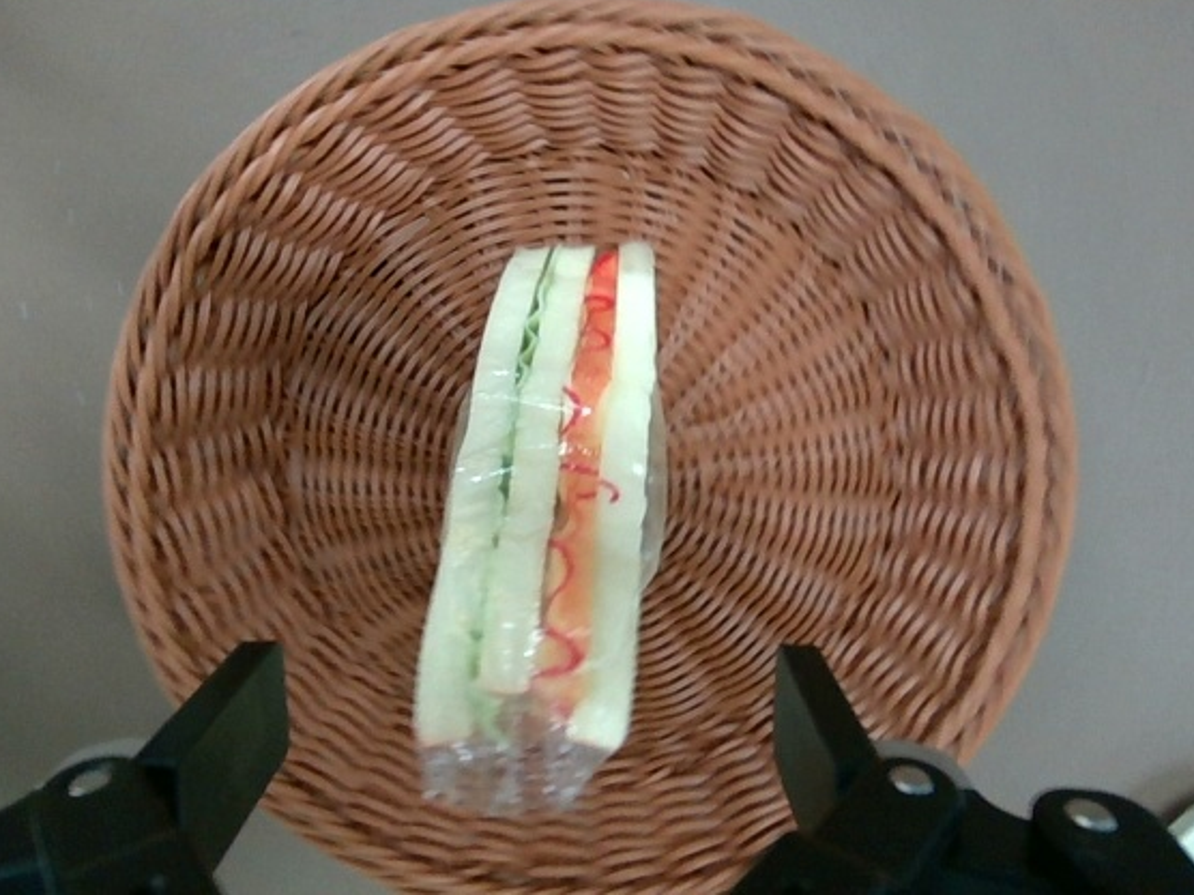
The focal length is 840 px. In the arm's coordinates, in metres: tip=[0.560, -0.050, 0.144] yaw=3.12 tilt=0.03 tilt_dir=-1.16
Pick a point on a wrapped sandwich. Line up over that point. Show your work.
Wrapped sandwich: pixel (544, 533)
Spot straight below the gripper: (547, 597)
Offset right in the picture ~ -0.001 m
Offset up in the picture ~ 0.012 m
Picture right, in the arm's axes = (cos(yaw), sin(yaw)) = (cos(3.12), sin(3.12)) = (-1.000, 0.022)
Picture up, in the arm's axes = (-sin(yaw), cos(yaw)) = (-0.022, -1.000)
Move = offset right * picture right + offset up * picture up = -0.001 * (-1.000, 0.022) + 0.012 * (-0.022, -1.000) = (0.001, -0.012) m
Goal = tip + move = (0.560, -0.050) + (0.001, -0.012) = (0.561, -0.062) m
Length of the move = sqrt(0.001**2 + (-0.012)**2) = 0.012 m
Lined up before moving (within 0.02 m)? 0.012 < 0.02, so yes
